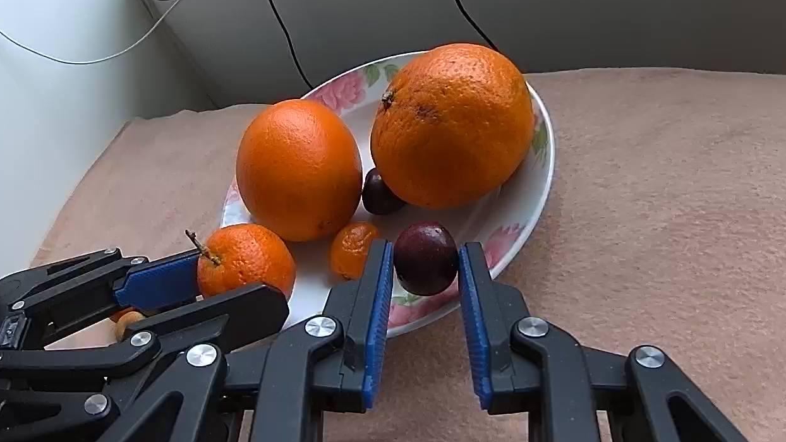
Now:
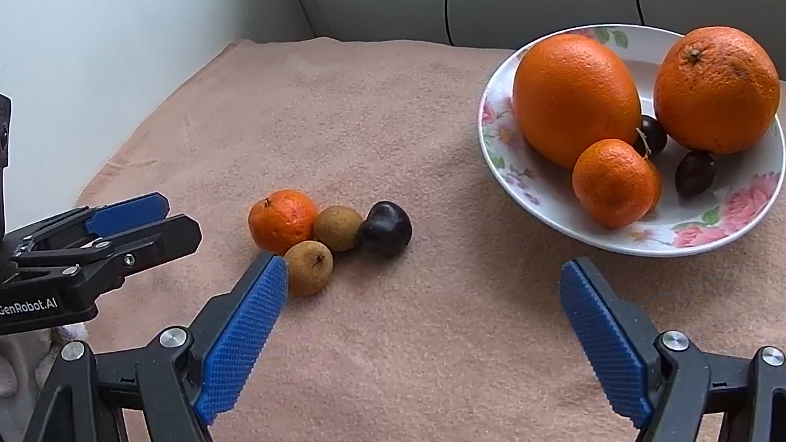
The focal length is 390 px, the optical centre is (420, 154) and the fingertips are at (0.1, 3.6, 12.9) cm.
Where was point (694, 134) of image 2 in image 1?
[397, 192]
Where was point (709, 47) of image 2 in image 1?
[404, 85]
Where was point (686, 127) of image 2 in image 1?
[389, 185]
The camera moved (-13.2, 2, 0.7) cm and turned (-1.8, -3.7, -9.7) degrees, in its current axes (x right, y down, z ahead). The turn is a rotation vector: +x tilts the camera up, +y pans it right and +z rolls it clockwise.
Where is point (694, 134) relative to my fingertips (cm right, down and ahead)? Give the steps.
Same point in image 1: (397, 192)
Lens distortion: too large to triangulate
Depth ≈ 15.3 cm
Right of the camera ≈ 13.1 cm
Down from the camera ≈ -1.0 cm
From the fingertips = (right, down, depth) - fingertips = (13.1, -1.0, 15.3) - (0.1, 3.6, 12.9) = (13.0, -4.6, 2.4) cm
Would closing now pinch that exact spot? no
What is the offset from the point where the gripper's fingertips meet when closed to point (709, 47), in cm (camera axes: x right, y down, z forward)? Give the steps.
Same point in image 1: (404, 85)
Lens distortion: too large to triangulate
Depth ≈ 14.5 cm
Right of the camera ≈ 14.0 cm
Down from the camera ≈ -5.2 cm
From the fingertips = (right, down, depth) - fingertips = (14.0, -5.2, 14.5) - (0.1, 3.6, 12.9) = (13.9, -8.8, 1.6) cm
Would closing now pinch that exact spot? no
